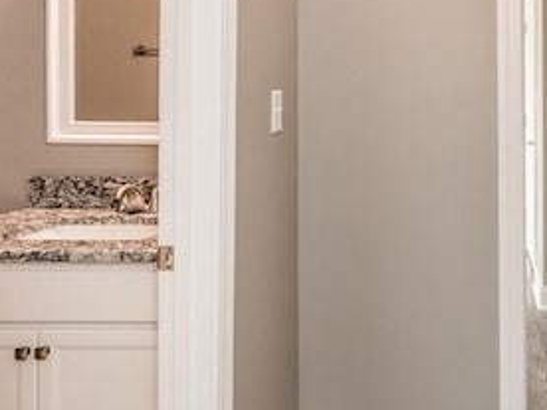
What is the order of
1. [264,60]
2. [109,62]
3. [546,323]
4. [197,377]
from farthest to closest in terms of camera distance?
[546,323], [109,62], [264,60], [197,377]

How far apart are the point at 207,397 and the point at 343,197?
4.43 feet

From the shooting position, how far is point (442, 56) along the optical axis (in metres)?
3.25

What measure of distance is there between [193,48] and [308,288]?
141cm

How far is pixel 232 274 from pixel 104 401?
47cm

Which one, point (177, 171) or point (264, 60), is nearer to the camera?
point (177, 171)

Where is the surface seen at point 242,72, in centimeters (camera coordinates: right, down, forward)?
(-7, -32, 235)

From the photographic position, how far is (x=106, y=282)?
92.1 inches

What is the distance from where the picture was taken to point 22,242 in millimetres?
2467

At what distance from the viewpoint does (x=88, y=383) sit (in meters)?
2.36

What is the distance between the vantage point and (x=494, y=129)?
3.23 m

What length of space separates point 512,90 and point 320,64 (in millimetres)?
652

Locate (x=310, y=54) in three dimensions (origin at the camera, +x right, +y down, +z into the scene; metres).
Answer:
(0.13, -0.51, 3.27)

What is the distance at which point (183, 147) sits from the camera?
6.77ft

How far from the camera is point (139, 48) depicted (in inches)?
124

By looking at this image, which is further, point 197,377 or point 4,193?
point 4,193

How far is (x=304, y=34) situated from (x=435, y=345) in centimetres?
115

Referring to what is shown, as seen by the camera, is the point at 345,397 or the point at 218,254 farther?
the point at 345,397

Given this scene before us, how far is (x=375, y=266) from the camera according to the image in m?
3.29

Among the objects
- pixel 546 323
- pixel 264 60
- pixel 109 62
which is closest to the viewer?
pixel 264 60

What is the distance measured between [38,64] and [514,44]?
1550 millimetres

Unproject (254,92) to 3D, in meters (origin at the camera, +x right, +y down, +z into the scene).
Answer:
(-0.05, -0.29, 2.51)

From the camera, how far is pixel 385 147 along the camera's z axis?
328 cm
